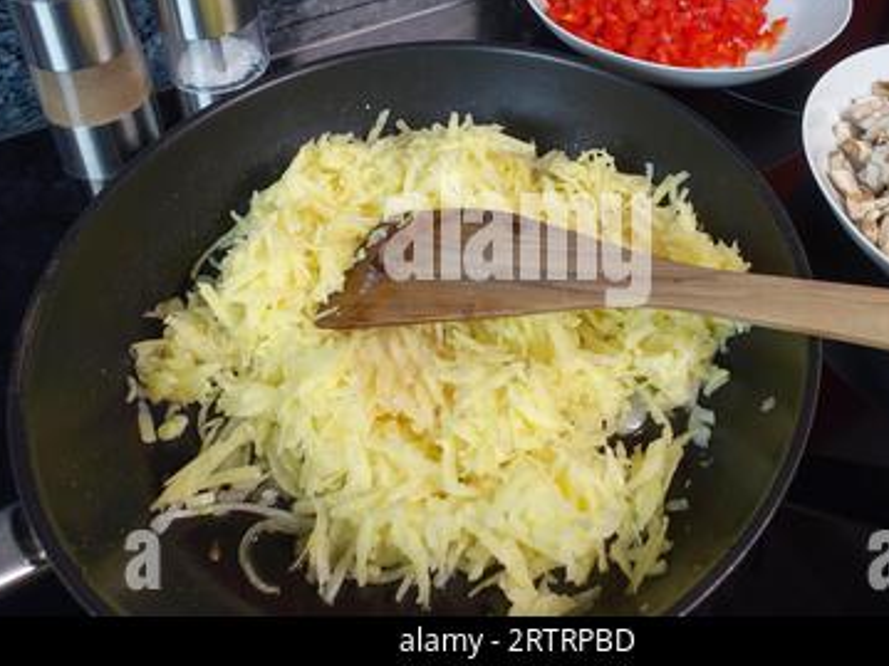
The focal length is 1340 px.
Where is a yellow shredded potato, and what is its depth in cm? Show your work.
Pixel: (434, 394)
Edges: (137, 345), (706, 424)
Span in the image = √((706 − 137)² + (424 − 345)²) = 574 px
Physical span ≈ 21.8 cm
Depth = focal length × physical span / span in the image = 1340 × 21.8 / 574 = 50.9 cm
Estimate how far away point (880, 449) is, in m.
0.530
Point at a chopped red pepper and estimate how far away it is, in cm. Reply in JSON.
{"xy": [667, 1], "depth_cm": 67.1}
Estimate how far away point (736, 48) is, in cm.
66.8
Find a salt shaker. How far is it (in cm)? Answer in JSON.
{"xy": [82, 58], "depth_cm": 55.3}
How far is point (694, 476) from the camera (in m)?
0.506
